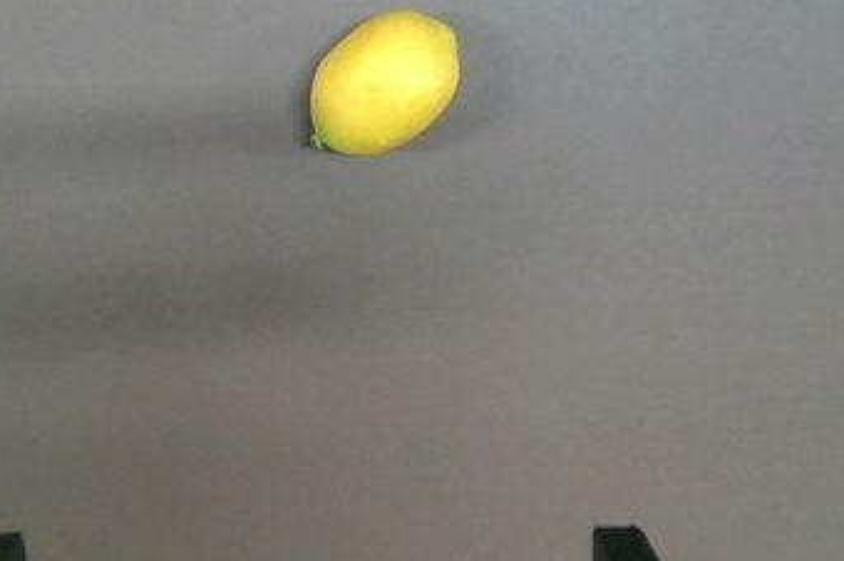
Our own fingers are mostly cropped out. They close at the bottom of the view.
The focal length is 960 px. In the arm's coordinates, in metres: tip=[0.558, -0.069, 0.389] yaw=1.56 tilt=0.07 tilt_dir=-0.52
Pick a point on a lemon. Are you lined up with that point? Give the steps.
Lemon: at (386, 85)
Going straight down, the gripper lands at: (372, 177)
Gap right in the image: about 0.009 m
Gap up in the image: about 0.057 m
Image right, in the arm's axes = (cos(yaw), sin(yaw)) = (cos(1.56), sin(1.56)) = (0.011, 1.000)
Image up, in the arm's axes = (-sin(yaw), cos(yaw)) = (-1.000, 0.011)
Move = gap right * image right + gap up * image up = 0.009 * (0.011, 1.000) + 0.057 * (-1.000, 0.011) = (-0.057, 0.010) m
New position = tip + move = (0.558, -0.069) + (-0.057, 0.010) = (0.501, -0.059) m
Distance to move = sqrt((-0.057)^2 + 0.010^2) = 0.058 m
Lined up (within 0.02 m)? 0.058 >= 0.02, so no
